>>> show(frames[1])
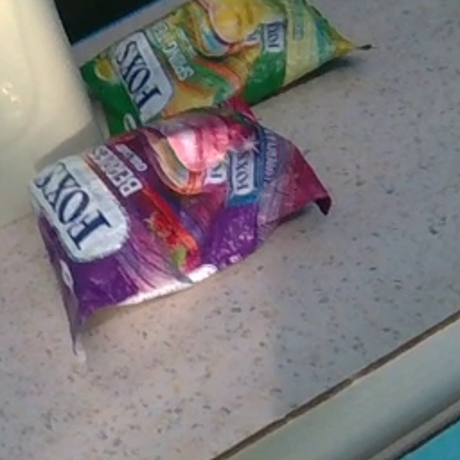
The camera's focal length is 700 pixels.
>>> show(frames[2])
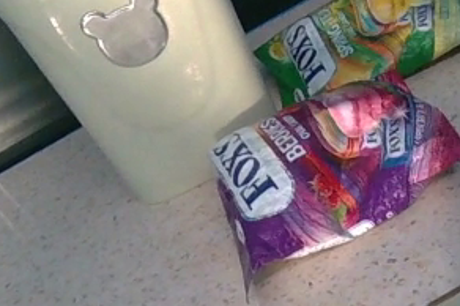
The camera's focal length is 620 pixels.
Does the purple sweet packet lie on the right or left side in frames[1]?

left

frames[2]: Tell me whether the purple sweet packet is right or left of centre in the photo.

right

